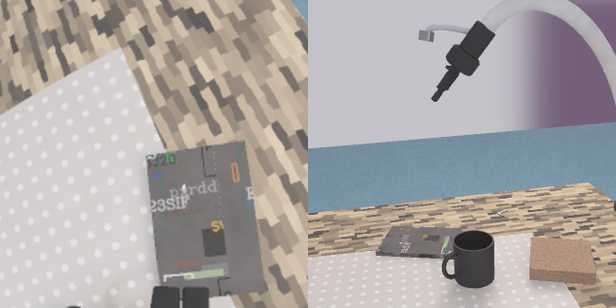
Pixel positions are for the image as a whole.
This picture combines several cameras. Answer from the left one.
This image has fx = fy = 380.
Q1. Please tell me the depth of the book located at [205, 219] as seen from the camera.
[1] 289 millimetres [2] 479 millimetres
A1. 2

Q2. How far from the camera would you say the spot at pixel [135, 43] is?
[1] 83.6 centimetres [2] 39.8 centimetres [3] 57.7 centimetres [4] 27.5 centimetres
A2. 3

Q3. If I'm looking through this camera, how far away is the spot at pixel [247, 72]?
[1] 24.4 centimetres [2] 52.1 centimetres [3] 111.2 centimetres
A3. 2

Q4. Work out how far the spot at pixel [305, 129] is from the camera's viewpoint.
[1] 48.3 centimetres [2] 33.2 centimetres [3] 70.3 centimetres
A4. 1

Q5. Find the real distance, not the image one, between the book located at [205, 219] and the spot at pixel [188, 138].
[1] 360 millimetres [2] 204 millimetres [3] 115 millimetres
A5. 3

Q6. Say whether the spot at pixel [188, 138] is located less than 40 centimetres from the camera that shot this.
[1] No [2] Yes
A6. 1

